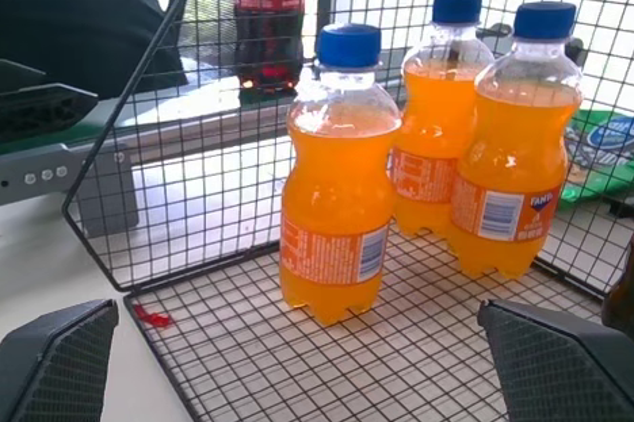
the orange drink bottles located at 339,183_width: 5.3 centimeters
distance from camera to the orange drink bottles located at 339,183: 27.4 centimeters
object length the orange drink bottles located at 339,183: 16.2 centimeters
